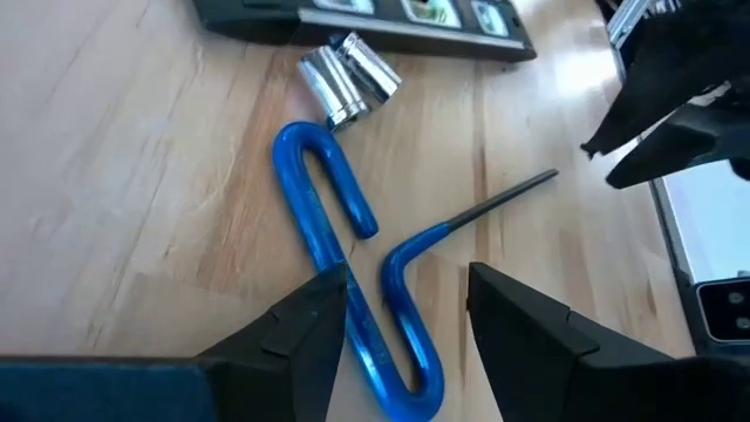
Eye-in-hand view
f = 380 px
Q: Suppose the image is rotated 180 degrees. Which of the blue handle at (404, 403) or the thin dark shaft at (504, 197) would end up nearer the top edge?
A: the blue handle
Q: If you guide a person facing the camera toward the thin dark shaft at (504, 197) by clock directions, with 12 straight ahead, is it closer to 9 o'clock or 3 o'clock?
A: 9 o'clock
